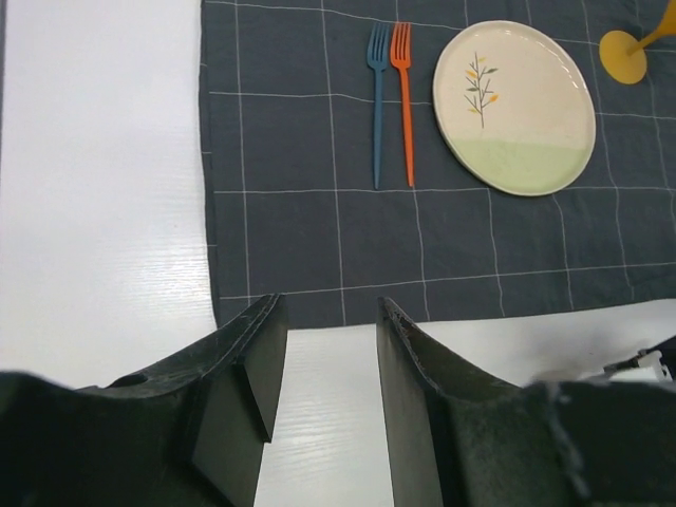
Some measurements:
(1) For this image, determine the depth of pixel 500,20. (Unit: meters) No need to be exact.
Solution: Roughly 0.48 m from the viewpoint.
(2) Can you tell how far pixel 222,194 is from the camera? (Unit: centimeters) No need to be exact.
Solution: 38 cm, roughly.
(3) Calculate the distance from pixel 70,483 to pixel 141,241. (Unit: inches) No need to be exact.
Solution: Best guess: 14 in.
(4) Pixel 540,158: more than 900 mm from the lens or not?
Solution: No
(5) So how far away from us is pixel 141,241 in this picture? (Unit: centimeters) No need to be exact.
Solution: 36 cm.
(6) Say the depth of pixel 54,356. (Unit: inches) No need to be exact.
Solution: Roughly 13 in.
